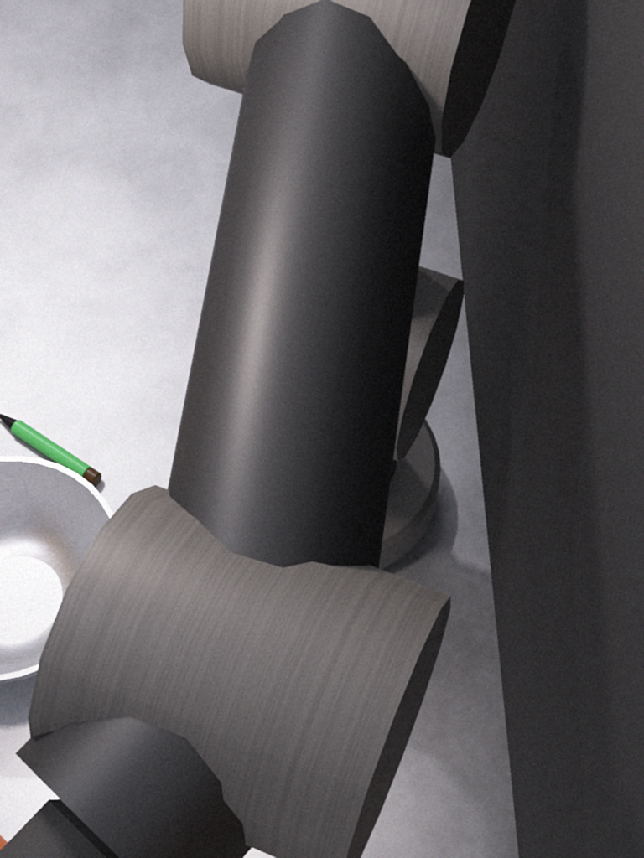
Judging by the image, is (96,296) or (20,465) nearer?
(20,465)

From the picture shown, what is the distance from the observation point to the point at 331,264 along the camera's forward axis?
48.6 cm

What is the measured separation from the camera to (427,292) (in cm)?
70.1

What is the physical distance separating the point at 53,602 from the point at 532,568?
12.13 inches

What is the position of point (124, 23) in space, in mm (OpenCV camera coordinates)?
(-157, -324, 1107)

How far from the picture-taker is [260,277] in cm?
48.8

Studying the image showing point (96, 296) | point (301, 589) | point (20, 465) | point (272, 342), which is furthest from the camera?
point (96, 296)

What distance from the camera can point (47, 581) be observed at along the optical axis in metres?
0.85

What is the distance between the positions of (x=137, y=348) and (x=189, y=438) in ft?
1.56

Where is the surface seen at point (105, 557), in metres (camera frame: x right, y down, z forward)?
(-0.069, 0.041, 0.444)

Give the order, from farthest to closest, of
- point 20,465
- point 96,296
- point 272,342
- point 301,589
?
point 96,296, point 20,465, point 272,342, point 301,589

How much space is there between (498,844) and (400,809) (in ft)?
0.19

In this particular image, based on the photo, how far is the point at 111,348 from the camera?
0.95 metres

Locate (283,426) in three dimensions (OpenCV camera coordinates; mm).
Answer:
(-13, -1, 466)

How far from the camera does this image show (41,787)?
2.603 ft

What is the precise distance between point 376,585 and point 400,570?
0.41 m

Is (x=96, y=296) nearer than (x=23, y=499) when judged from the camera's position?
No

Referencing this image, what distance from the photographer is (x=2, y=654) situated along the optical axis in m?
0.83

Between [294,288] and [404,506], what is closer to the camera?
[294,288]

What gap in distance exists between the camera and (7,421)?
909 mm

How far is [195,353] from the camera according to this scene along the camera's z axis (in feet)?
1.64

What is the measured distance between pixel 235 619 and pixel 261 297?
11.8cm

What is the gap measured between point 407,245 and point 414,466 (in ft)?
1.19
